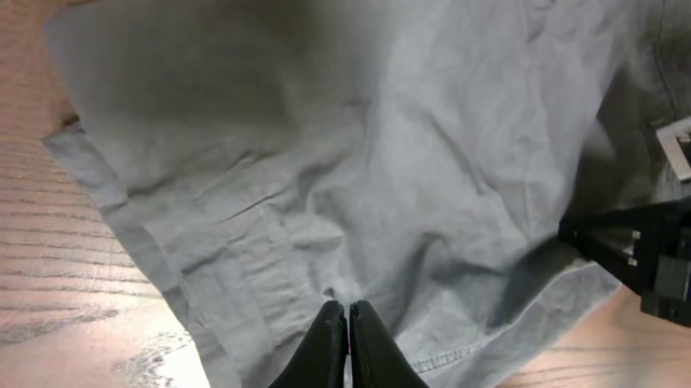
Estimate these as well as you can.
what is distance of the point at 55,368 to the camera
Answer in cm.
about 17.6 cm
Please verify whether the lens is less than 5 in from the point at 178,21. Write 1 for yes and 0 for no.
0
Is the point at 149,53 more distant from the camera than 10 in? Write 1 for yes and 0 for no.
0
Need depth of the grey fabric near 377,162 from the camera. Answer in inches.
about 9.3 in
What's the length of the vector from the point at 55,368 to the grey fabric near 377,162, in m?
about 0.209 m
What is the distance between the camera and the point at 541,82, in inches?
about 11.3 in
